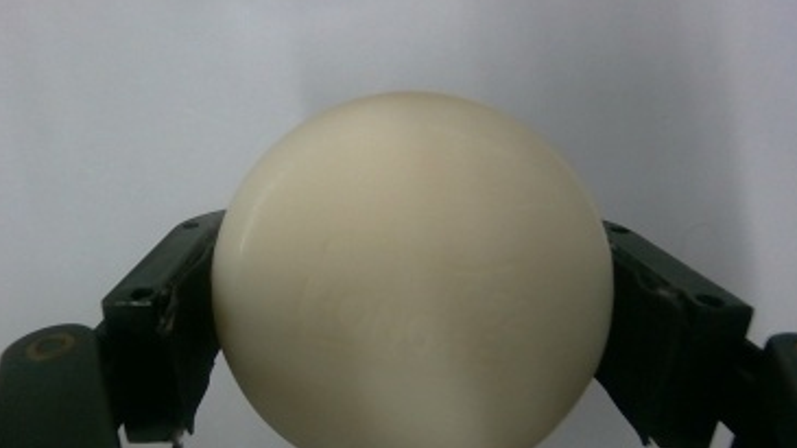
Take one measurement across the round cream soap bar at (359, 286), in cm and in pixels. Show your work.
Actual size ≈ 6.4 cm
Edge pixels: (215, 286), (610, 286)
Size in the image = 610 - 215 = 395 px
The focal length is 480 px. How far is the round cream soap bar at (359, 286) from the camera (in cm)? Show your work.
Depth = focal length × actual size / size in the image = 480 × 6.4 / 395 = 7.8 cm
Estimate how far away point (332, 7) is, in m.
0.146
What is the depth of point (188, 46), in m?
0.150
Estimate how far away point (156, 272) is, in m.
0.074
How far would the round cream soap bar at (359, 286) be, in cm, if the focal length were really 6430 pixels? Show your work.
Depth = focal length × actual size / size in the image = 6430 × 6.4 / 395 = 104.2 cm
